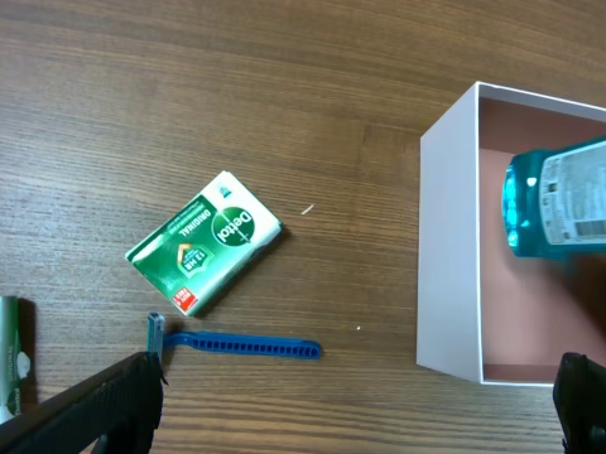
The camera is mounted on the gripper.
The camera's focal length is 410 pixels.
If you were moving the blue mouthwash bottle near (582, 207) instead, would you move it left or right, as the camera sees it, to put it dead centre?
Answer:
left
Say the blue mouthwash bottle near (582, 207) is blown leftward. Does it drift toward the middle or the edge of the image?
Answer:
the middle
